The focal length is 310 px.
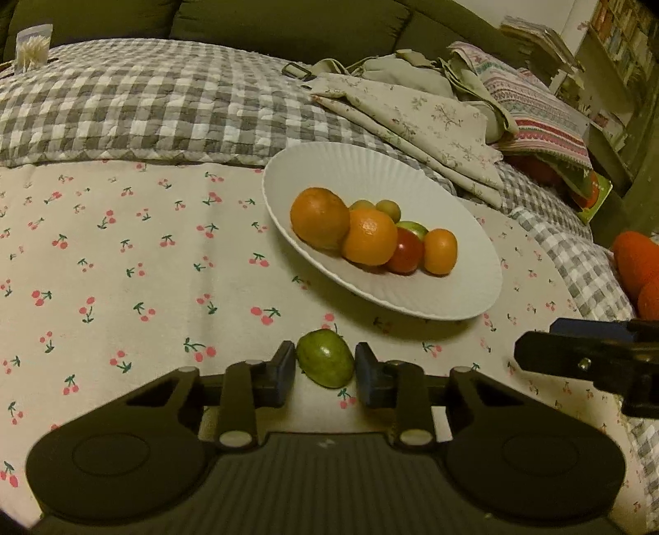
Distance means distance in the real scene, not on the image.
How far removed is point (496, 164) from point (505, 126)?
3.04 inches

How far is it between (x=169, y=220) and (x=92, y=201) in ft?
0.248

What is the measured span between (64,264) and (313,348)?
17.4 centimetres

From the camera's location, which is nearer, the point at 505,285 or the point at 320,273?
the point at 320,273

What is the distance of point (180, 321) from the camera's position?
0.157m

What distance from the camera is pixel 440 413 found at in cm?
16.6

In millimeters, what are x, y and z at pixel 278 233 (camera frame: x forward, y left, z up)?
(238, 36, 34)

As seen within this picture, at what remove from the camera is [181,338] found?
15.1 cm

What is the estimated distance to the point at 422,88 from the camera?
490mm

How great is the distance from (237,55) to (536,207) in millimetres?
664

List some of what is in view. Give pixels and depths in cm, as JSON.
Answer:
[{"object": "green fruit", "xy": [325, 358], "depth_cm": 14.9}, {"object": "red tomato", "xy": [406, 251], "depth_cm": 22.4}, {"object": "cherry-print cloth", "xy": [124, 268], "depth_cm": 16.5}, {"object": "white plate", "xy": [453, 296], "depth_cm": 21.2}]

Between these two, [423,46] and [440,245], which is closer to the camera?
[440,245]

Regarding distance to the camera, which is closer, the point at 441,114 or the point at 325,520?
the point at 325,520

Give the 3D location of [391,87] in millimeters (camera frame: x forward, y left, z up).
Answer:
(451, -115, 330)

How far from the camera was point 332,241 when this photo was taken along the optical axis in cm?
18.9

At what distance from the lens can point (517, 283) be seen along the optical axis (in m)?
0.294

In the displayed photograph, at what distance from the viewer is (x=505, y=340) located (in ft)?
0.783

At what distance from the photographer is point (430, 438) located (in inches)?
2.39
